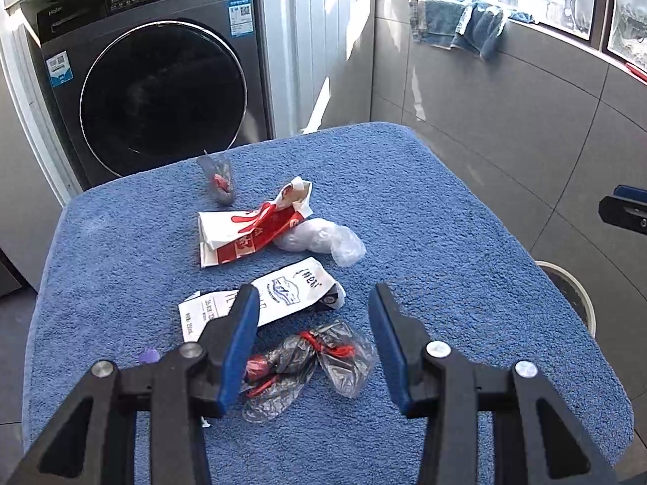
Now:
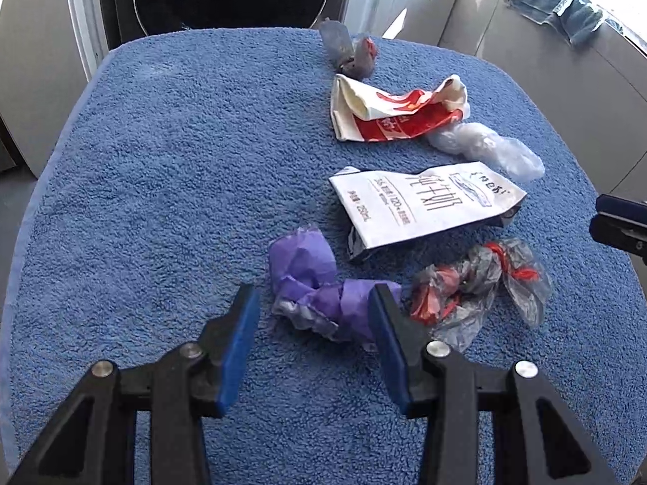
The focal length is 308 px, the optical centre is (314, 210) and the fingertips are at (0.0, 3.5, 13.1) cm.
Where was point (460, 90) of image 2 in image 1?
[305, 189]
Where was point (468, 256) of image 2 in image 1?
[278, 346]
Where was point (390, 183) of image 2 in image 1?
[214, 302]
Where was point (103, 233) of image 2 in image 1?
[72, 350]
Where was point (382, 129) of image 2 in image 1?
[236, 248]
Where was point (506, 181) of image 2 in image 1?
[323, 272]
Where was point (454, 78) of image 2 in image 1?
[295, 181]
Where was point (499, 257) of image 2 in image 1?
[309, 342]
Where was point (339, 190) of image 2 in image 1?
[180, 313]
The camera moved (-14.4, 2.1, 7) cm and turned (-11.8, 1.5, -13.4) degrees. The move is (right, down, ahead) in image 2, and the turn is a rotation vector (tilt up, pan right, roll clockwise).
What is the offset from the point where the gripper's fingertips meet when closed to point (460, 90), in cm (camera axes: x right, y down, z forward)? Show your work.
Match in image 1: (305, 189)
Lens distortion: too large to triangulate
Depth by eye ≈ 24.8 cm
Right of the camera ≈ 13.6 cm
Down from the camera ≈ -11.2 cm
Offset = (right, down, depth) - fingertips = (13.6, -11.2, 24.8) - (0.0, 3.5, 13.1) = (13.6, -14.7, 11.7) cm
Between the fingers? no
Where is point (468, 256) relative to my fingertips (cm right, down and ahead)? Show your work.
Match in image 1: (278, 346)
Lens distortion: too large to triangulate
Depth by eye ≈ 16.7 cm
Right of the camera ≈ 9.3 cm
Down from the camera ≈ 2.8 cm
Offset = (right, down, depth) - fingertips = (9.3, 2.8, 16.7) - (0.0, 3.5, 13.1) = (9.3, -0.7, 3.6) cm
Between the fingers? no
